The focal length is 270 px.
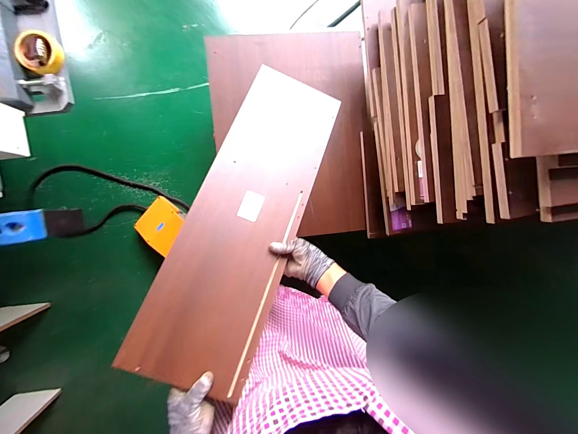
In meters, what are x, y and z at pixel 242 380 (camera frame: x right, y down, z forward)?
(-0.086, 0.301, 0.496)

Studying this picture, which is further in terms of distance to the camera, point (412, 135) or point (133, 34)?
point (133, 34)

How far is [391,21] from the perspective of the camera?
2.513 feet

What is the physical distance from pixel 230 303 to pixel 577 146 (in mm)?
693

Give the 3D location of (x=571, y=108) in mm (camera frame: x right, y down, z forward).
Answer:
(762, -291, 725)

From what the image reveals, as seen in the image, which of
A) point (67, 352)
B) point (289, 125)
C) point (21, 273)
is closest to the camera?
point (289, 125)

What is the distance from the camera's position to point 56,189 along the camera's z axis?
119.2 centimetres

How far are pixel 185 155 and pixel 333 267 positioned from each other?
0.96m

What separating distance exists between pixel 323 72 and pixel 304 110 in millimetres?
389

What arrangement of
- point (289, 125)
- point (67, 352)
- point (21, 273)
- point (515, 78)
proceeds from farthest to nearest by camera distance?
point (67, 352)
point (21, 273)
point (289, 125)
point (515, 78)

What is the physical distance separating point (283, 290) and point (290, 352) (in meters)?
0.30

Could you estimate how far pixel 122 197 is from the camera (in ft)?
4.05

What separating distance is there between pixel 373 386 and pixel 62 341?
5.310ft

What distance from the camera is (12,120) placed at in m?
0.58

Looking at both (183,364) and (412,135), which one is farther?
(412,135)

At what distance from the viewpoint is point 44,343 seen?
1259 millimetres

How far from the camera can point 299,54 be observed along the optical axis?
95.4 centimetres

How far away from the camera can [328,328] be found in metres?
0.70

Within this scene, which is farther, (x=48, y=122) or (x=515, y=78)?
(x=48, y=122)

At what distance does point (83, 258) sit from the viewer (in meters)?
1.23

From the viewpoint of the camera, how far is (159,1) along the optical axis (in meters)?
1.26

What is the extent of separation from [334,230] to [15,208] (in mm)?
1307

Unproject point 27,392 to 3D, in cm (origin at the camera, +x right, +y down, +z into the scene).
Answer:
(-122.7, 82.3, 126.0)
